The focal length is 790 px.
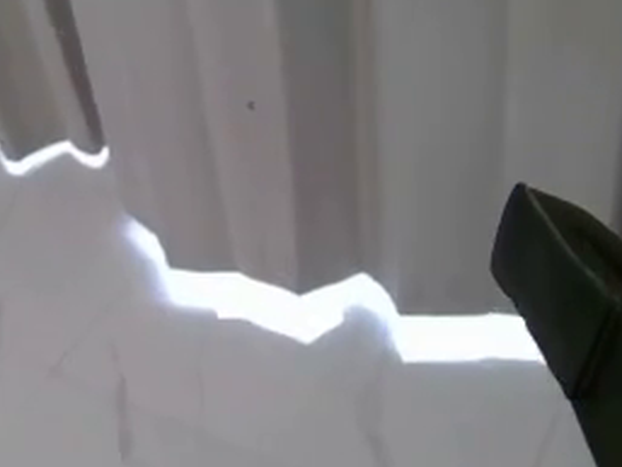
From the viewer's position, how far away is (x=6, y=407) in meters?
1.356

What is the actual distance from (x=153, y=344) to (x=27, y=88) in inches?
30.16

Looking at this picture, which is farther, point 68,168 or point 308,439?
point 68,168

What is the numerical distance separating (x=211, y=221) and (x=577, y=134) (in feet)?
2.096

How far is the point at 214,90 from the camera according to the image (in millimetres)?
1246

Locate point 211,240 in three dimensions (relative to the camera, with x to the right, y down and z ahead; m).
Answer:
(-0.194, 0.016, 1.528)

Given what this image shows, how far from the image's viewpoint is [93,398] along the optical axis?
4.423 ft

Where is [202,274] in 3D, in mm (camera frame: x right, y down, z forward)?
(-212, 82, 1521)

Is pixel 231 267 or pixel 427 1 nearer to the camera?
pixel 427 1

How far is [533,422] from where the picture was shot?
4.148 feet

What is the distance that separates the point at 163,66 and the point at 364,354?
581 millimetres

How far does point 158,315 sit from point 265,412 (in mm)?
292

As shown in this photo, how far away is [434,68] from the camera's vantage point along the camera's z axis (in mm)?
1160

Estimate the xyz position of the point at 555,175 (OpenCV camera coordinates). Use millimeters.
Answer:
(332, -80, 1204)

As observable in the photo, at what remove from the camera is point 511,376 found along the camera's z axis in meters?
1.311

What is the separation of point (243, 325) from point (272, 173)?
0.289 metres

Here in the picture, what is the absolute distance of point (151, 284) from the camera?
1.510m

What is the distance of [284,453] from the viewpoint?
125.7 cm

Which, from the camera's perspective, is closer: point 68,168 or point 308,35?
point 308,35

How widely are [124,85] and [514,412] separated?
0.809 meters

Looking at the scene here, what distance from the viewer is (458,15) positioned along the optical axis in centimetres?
110.6
